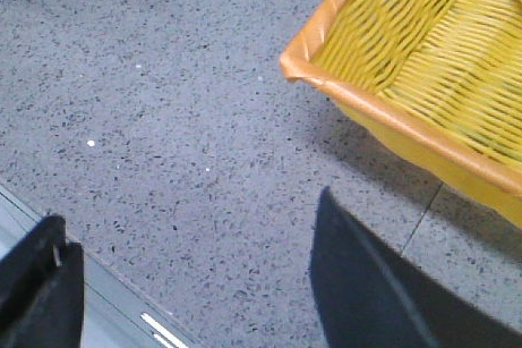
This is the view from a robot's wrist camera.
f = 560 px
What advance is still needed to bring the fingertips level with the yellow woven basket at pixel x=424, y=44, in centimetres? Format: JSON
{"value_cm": 23.5}
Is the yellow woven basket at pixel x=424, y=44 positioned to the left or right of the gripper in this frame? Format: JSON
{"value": "right"}
